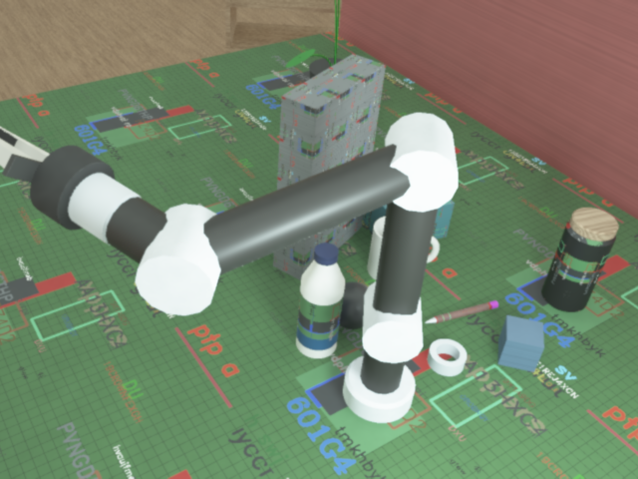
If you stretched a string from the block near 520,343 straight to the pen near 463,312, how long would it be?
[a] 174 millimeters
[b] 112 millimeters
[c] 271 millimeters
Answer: [b] 112 millimeters
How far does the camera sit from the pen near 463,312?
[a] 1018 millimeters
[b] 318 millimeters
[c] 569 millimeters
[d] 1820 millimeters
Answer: [a] 1018 millimeters
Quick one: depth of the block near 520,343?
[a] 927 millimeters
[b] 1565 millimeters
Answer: [a] 927 millimeters
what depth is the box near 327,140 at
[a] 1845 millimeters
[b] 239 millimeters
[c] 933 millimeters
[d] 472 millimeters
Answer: [c] 933 millimeters
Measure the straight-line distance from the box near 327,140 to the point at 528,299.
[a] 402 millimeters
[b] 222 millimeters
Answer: [a] 402 millimeters
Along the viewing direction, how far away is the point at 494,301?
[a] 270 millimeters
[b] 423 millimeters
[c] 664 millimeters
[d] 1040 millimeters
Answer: [d] 1040 millimeters
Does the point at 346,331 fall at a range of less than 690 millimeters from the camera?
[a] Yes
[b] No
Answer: [b] No
